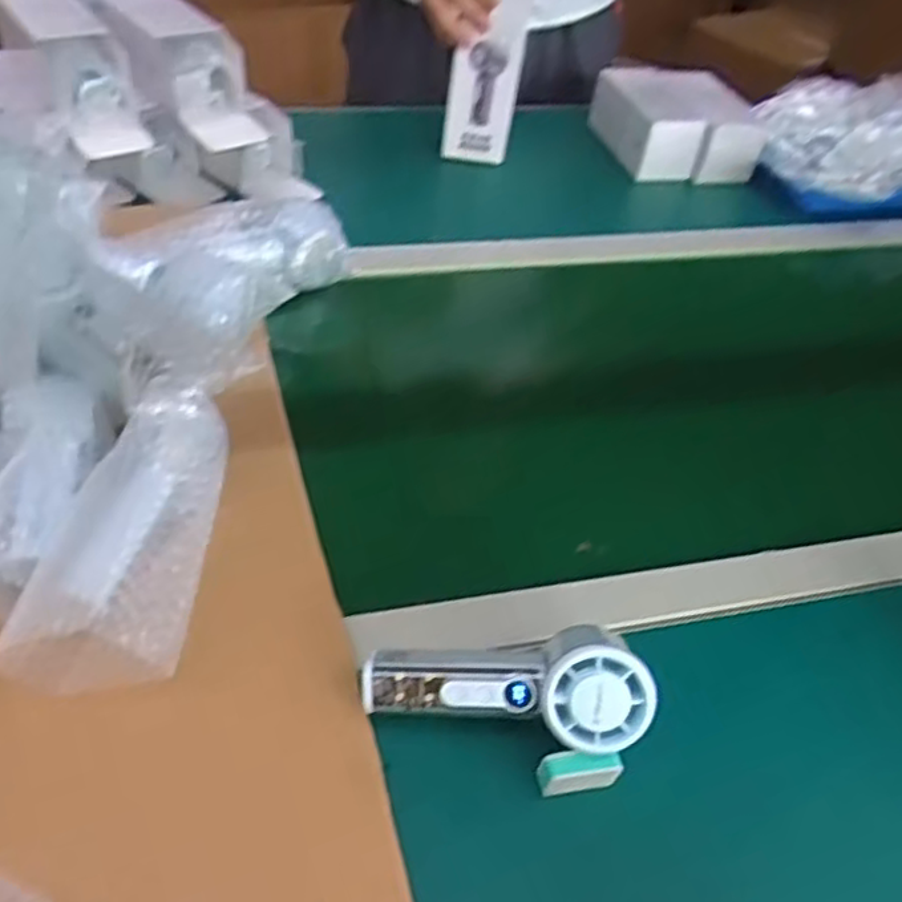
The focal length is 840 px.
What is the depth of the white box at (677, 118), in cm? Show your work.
Opposite edges: (588, 124), (765, 131)
True size ≈ 21.7 cm
Size in the image = √((765 − 588)² + (131 − 124)²) = 177 px
Depth = focal length × true size / size in the image = 840 × 21.7 / 177 = 103.0 cm
